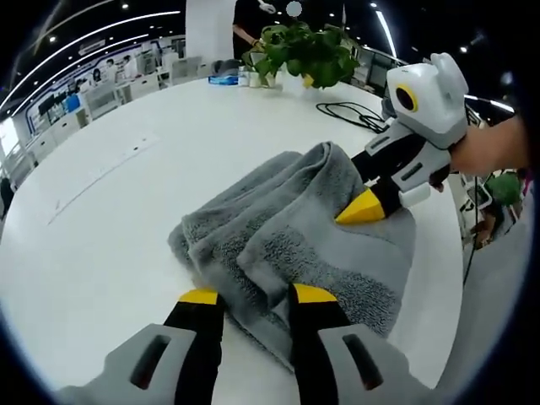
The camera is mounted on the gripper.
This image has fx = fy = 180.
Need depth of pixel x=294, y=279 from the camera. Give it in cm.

approx. 11.7 centimetres

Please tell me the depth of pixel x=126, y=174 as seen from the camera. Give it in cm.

approx. 21.3 centimetres

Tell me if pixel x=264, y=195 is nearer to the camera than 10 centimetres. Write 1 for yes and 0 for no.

0

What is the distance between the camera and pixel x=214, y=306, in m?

approx. 0.082 metres

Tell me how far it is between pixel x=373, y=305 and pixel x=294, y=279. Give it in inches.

approx. 2.6 inches

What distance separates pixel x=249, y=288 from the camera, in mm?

approx. 112 millimetres

